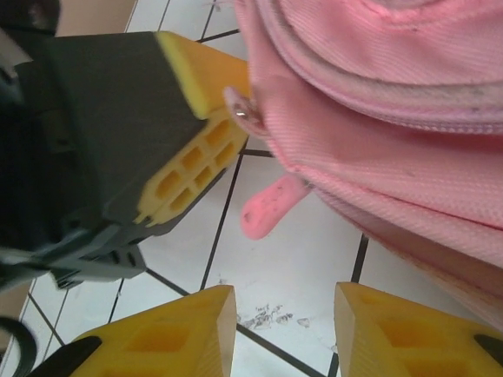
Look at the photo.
Lining my fingers up with the backpack at pixel (417, 94) takes a sideways move of 0.027m to the right.
In the gripper frame, the vertical correction needed to align with the backpack at pixel (417, 94) is 0.056m up.
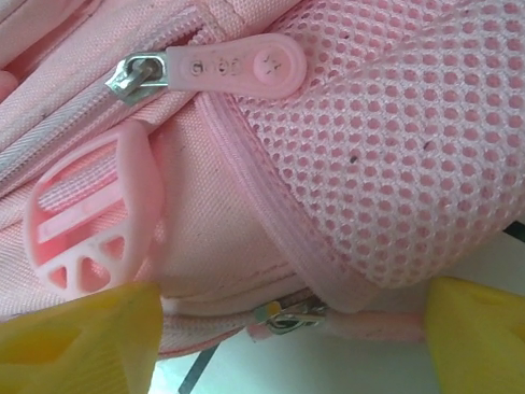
In the gripper frame, the vertical correction needed to align with the small zipper slider at pixel (295, 312) is 0.004m down.
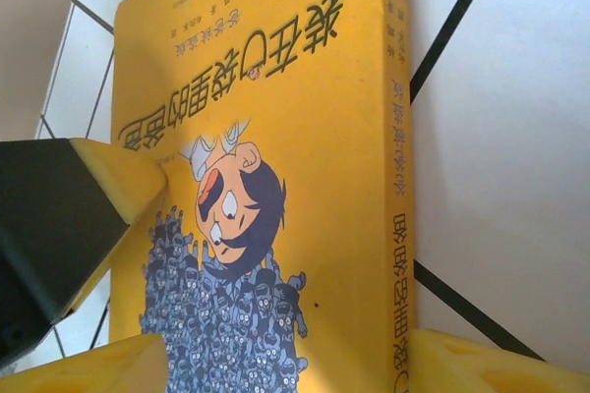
In the gripper frame, the vertical correction needed to align with the yellow book at pixel (285, 117) is 0.045m up.
